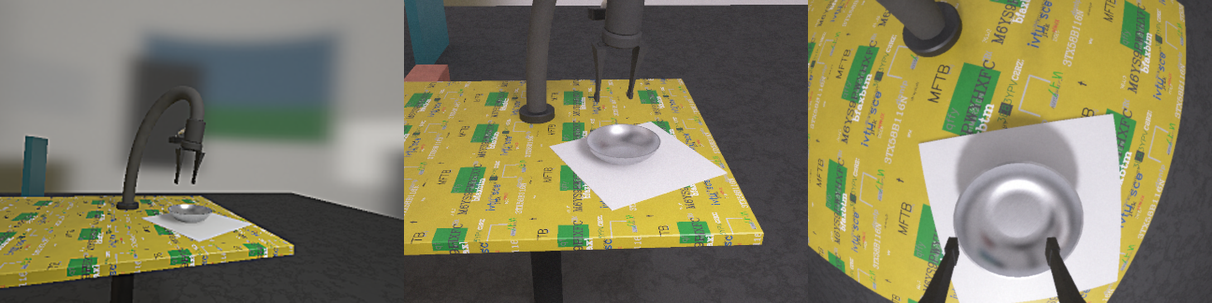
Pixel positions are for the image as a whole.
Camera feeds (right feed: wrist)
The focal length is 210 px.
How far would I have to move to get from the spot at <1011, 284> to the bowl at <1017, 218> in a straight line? about 4.7 inches
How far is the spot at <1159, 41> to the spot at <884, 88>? about 18.2 inches
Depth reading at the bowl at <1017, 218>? about 10.9 inches
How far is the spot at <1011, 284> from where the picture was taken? about 11.3 inches
